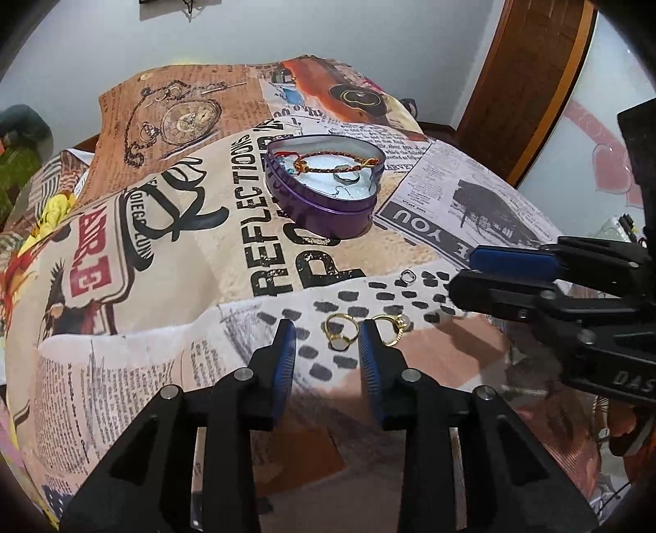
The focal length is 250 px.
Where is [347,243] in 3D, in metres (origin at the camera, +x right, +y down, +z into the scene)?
(0.013, -0.015, 0.178)

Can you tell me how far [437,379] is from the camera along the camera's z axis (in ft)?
0.357

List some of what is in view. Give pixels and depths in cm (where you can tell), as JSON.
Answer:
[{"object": "purple heart-shaped tin", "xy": [328, 212], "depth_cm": 16.2}, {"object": "small silver ring", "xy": [407, 277]}, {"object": "braided bracelet", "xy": [331, 164]}, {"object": "newspaper-print cloth", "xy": [171, 287], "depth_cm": 13.6}, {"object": "gold ring", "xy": [338, 332]}]

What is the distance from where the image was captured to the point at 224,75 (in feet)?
1.616

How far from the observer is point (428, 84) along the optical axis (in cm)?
141.9

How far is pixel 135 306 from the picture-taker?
0.126m

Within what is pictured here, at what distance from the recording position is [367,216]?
0.174m

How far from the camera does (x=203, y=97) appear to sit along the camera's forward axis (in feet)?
1.310

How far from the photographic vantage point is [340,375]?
11.2cm

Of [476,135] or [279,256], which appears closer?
[279,256]

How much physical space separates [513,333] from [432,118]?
2191mm

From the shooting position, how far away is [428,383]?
7.1 centimetres

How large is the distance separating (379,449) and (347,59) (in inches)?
65.43

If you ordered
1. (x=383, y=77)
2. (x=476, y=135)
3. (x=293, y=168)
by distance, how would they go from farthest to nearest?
(x=476, y=135)
(x=383, y=77)
(x=293, y=168)

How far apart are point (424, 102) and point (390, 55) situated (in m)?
0.550

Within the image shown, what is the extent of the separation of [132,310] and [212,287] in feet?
0.202

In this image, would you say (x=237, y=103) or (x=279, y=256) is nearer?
(x=279, y=256)

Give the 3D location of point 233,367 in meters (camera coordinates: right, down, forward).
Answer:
(-0.044, 0.048, 0.105)
